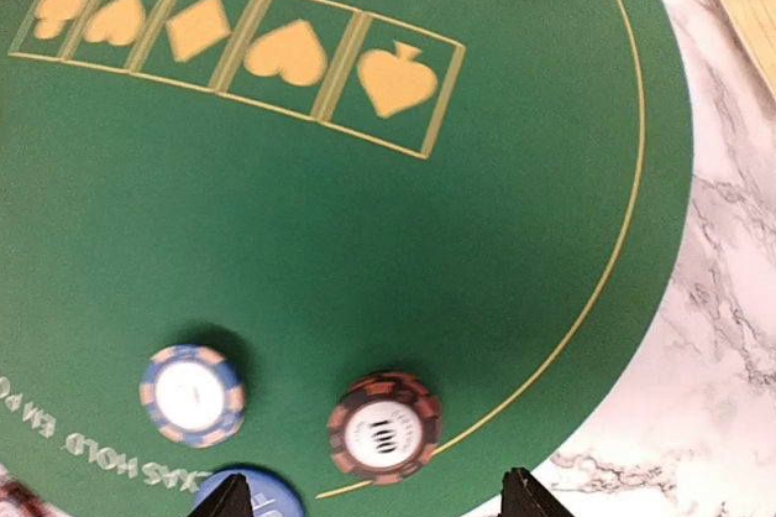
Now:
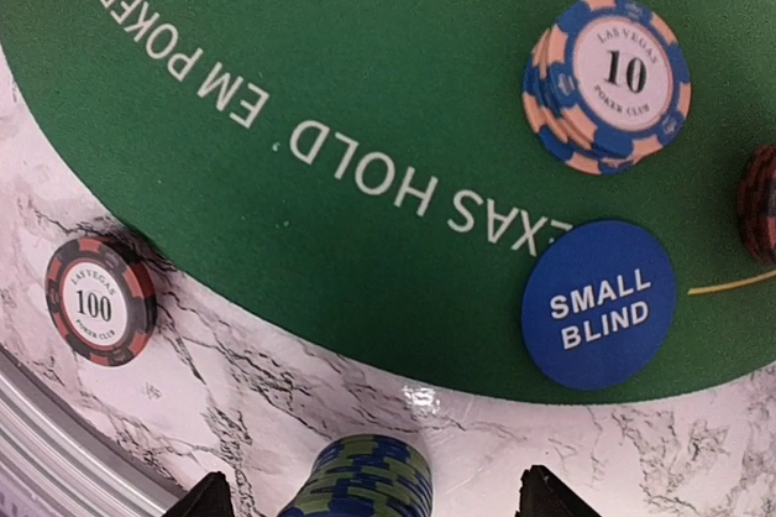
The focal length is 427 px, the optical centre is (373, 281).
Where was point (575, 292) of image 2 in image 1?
hidden
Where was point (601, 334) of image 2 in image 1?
out of view
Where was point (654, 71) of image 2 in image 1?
[208, 388]
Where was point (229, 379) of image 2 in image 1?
out of view
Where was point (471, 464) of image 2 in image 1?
out of view
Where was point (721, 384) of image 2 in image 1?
out of view
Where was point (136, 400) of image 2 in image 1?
out of view
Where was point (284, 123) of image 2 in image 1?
[63, 434]
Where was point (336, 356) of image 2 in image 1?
out of view
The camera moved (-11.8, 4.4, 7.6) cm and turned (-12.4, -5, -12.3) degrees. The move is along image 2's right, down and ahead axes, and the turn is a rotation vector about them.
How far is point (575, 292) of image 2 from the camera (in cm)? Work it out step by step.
Same point in image 1: hidden, so can't triangulate
Depth by eye ≈ 10.3 cm
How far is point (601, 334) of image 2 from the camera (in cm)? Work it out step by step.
Same point in image 1: out of view, so can't triangulate
Depth by eye ≈ 10.5 cm
